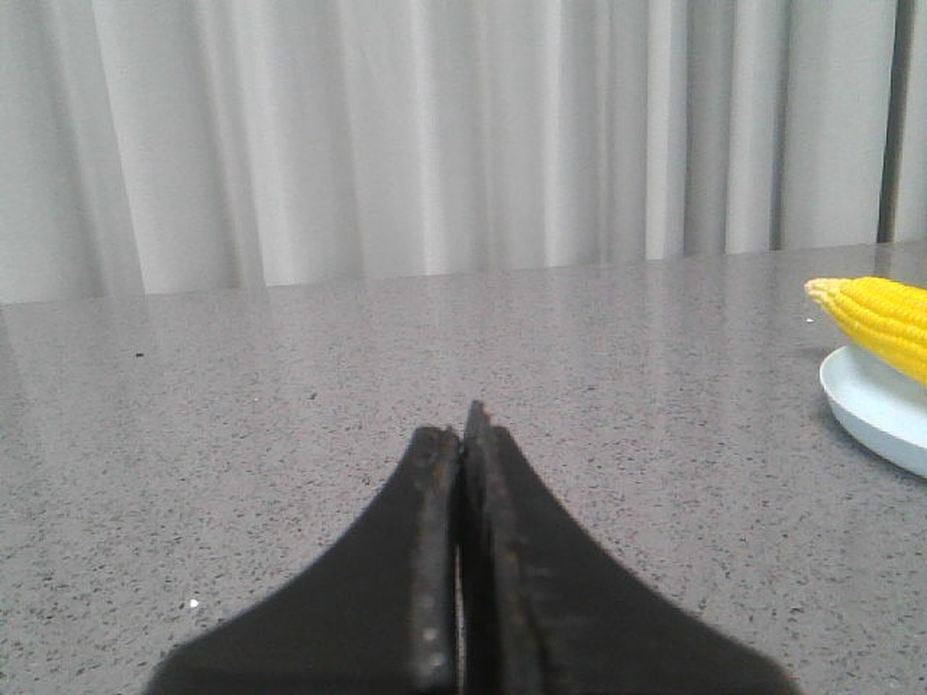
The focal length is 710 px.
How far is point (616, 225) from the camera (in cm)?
76.9
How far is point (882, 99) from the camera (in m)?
0.730
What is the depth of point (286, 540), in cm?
30.4
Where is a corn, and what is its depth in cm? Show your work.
Location: (879, 312)
Endpoints: (859, 344), (898, 283)
Apparent size = √((898 - 859)² + (344 - 283)²) = 72 px
Real size ≈ 3.9 cm
Depth = focal length × real size / apparent size = 710 × 3.9 / 72 = 38.5 cm
